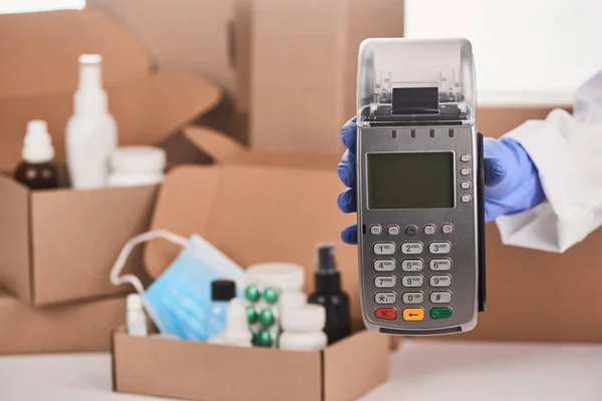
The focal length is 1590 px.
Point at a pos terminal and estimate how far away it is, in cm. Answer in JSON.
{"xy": [418, 186], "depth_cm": 114.0}
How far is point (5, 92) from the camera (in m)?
1.632
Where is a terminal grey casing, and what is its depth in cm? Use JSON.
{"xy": [420, 219], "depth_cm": 113.0}
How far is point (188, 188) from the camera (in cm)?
154.5
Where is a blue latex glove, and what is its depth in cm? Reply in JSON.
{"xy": [498, 178], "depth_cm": 122.4}
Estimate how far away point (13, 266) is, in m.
1.528
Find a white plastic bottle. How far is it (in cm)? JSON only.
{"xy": [90, 128], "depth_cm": 155.8}
